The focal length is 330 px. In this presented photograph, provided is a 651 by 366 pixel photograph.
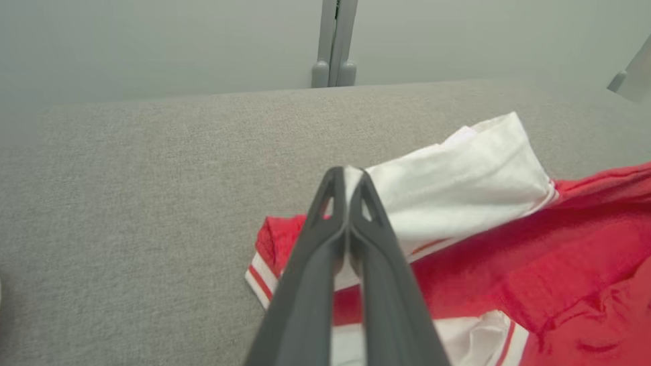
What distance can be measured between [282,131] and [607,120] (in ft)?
1.501

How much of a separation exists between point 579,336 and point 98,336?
28.5 cm

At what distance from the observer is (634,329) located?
0.207 metres

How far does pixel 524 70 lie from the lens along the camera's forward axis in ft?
2.915

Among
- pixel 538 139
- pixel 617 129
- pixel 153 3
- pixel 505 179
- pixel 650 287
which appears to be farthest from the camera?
pixel 153 3

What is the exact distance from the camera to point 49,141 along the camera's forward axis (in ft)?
0.948

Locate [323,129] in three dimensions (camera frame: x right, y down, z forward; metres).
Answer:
(-0.002, -0.057, 0.337)

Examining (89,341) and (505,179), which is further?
(89,341)

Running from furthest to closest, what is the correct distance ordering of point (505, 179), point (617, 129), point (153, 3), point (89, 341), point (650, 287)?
point (153, 3)
point (617, 129)
point (650, 287)
point (89, 341)
point (505, 179)

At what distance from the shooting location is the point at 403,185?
0.117 meters

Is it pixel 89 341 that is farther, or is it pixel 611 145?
pixel 611 145

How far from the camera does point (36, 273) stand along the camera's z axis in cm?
20.4

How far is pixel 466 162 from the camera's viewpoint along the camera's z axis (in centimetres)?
12.6

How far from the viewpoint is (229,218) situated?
0.805ft

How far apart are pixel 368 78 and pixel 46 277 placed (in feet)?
2.399

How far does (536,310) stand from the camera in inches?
8.54

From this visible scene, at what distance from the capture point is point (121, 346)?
184 mm

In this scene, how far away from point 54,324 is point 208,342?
87mm

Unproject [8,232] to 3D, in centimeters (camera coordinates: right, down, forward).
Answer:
(-21.5, 3.4, 22.2)

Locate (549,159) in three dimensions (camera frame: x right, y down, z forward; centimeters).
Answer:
(24.2, -2.6, 34.1)

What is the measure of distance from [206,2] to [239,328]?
0.593m

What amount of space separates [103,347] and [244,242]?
0.095m

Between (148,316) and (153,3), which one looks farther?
(153,3)
